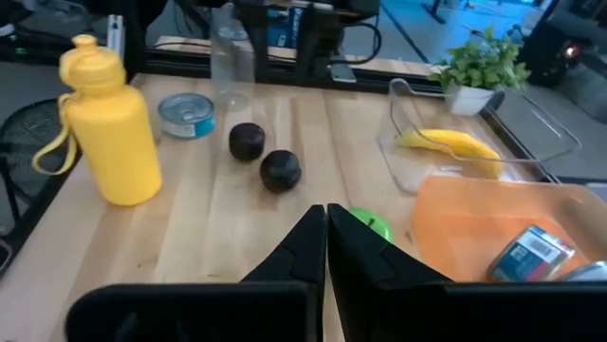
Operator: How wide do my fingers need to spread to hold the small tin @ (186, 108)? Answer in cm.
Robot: 7.8
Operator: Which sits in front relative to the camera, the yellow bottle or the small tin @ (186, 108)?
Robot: yellow bottle
